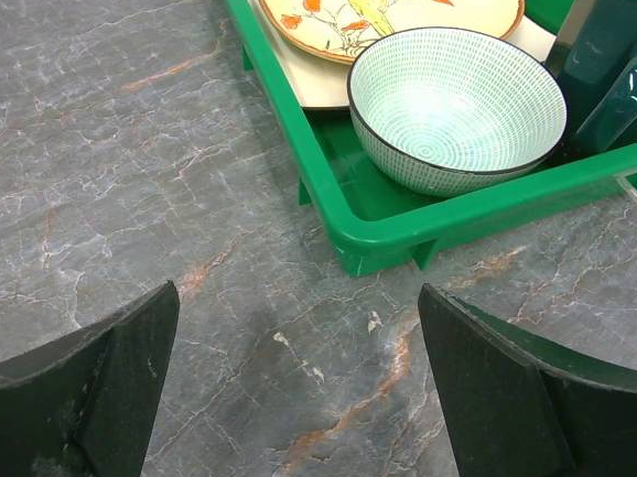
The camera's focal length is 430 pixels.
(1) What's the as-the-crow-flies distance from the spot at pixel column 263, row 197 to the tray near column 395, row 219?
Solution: 10.4 cm
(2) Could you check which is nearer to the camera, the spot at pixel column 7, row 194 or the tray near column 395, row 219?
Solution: the tray near column 395, row 219
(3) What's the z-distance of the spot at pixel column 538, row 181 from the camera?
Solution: 19.1 cm
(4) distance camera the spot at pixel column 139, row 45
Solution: 33.1 cm
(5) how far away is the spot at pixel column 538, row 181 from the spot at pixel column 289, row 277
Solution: 12.8 cm
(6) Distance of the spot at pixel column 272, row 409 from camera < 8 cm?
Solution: no
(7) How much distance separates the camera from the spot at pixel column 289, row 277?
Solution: 23.1 cm
